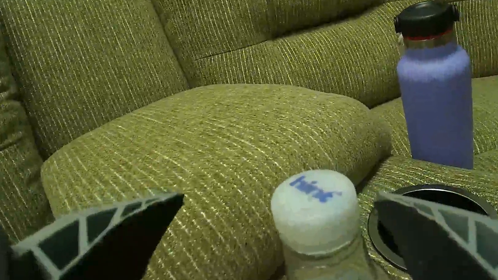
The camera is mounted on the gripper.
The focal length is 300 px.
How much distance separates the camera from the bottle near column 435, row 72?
~27.0 centimetres

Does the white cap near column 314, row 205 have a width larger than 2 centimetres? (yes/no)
yes

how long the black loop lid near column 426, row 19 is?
~5.7 centimetres

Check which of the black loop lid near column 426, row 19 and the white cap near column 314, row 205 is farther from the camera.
the black loop lid

